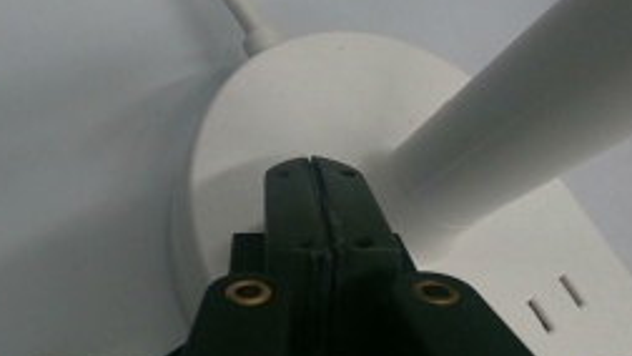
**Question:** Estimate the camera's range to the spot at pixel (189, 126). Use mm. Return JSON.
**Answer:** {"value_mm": 151}

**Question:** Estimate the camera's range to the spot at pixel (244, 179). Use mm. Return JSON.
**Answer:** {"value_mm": 116}

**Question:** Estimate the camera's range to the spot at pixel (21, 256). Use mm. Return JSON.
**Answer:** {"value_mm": 121}

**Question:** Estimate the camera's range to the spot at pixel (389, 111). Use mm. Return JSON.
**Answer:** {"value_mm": 139}

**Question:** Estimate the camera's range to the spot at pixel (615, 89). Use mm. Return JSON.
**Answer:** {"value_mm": 75}

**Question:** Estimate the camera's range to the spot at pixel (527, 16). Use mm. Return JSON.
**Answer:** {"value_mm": 232}

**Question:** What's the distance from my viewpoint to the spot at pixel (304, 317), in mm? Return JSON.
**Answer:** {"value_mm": 78}

